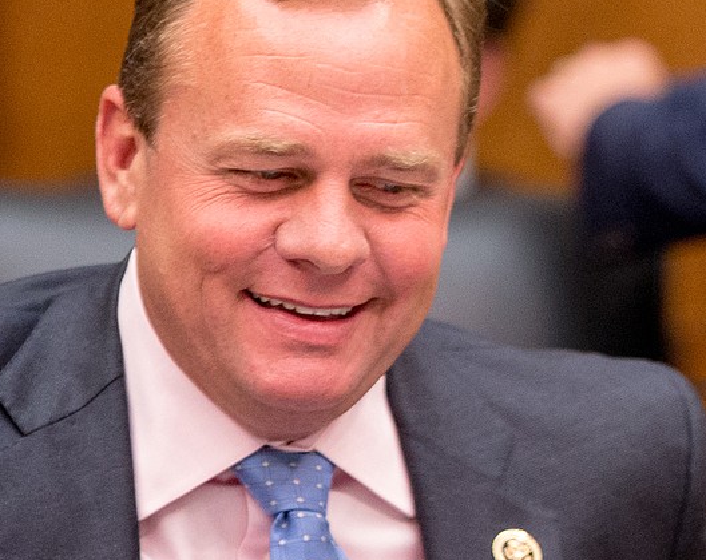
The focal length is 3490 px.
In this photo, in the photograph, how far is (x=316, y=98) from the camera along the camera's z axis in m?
3.11

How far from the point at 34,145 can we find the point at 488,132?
102 cm

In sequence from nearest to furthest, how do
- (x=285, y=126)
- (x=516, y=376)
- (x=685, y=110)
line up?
(x=285, y=126) < (x=516, y=376) < (x=685, y=110)

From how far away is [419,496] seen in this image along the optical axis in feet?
11.5

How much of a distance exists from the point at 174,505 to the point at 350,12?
53 cm

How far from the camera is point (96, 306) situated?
3.53m

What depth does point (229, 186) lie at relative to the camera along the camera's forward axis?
316cm

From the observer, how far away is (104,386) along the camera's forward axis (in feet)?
11.1

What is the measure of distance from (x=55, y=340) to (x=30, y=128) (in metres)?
4.34

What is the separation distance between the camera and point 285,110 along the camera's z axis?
3.10 meters

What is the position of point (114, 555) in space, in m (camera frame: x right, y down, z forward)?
(-0.22, 0.25, 3.18)

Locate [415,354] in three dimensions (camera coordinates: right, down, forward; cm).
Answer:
(7, 8, 382)

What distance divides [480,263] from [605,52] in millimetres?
986

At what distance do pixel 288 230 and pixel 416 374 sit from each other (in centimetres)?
66

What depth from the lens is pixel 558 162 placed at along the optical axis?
791 cm

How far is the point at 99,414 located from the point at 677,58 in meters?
4.65

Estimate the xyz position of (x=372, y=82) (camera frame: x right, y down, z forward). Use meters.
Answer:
(0.02, -0.18, 3.15)

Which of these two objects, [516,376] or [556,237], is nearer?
[516,376]

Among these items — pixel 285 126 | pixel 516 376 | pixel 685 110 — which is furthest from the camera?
pixel 685 110

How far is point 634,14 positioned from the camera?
7835 millimetres

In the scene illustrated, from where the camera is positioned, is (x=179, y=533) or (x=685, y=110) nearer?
(x=179, y=533)

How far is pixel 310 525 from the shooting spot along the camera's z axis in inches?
130
